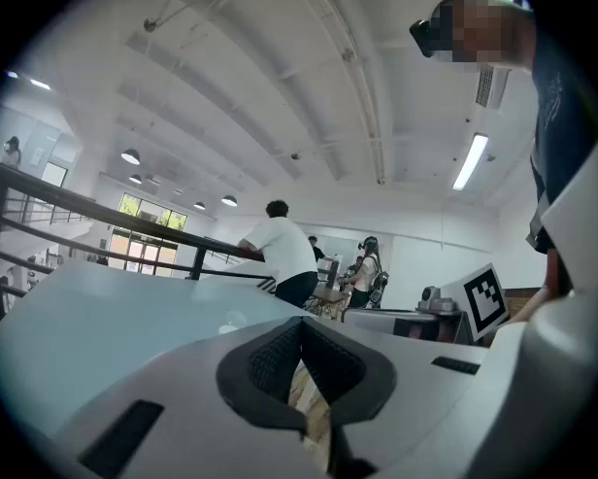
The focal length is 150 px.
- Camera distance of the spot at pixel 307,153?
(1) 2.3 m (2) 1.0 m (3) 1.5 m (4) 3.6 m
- (4)
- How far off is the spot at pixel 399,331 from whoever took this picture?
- 0.1 m.
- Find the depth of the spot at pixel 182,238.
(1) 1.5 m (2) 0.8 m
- (2)
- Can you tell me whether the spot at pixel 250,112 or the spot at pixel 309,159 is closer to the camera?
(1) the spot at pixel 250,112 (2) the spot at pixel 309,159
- (1)
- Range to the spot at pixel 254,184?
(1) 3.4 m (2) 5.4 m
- (2)
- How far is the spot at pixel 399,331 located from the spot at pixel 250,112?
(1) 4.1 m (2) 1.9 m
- (1)
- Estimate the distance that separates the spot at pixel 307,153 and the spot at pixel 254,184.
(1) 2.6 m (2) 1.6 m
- (1)
